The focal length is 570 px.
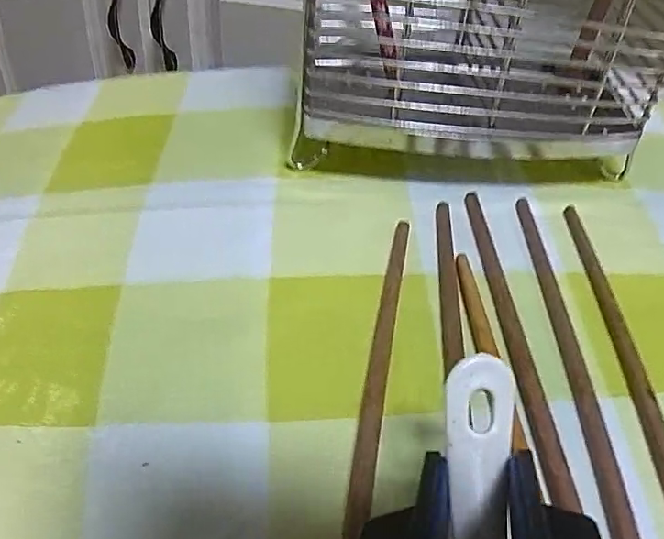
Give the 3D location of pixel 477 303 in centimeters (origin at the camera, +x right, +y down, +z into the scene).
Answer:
(5.1, 1.2, 19.6)

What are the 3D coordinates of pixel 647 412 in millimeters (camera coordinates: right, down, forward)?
(105, 48, 165)

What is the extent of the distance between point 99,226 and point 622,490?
8.69 inches

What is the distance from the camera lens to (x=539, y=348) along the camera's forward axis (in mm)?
184

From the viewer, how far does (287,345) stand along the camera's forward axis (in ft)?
0.611

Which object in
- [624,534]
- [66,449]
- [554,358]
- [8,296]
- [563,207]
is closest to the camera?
[624,534]

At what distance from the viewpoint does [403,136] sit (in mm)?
220

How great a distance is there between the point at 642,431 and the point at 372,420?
90 mm

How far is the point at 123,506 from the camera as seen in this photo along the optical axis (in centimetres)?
14.8

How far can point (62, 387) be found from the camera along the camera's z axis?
17.5 centimetres

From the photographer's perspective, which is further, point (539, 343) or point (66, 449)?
point (539, 343)

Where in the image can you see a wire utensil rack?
(481, 32)

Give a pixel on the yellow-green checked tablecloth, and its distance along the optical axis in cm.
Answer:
[22,353], 18.4 cm

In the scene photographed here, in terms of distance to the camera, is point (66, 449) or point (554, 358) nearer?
point (66, 449)

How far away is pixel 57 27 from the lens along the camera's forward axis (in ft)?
2.042

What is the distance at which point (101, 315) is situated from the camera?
0.195m

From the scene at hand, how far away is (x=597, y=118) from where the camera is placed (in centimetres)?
21.3

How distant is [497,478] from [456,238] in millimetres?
125

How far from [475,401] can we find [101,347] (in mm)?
132

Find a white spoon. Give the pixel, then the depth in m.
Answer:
[481,424], 0.117 m
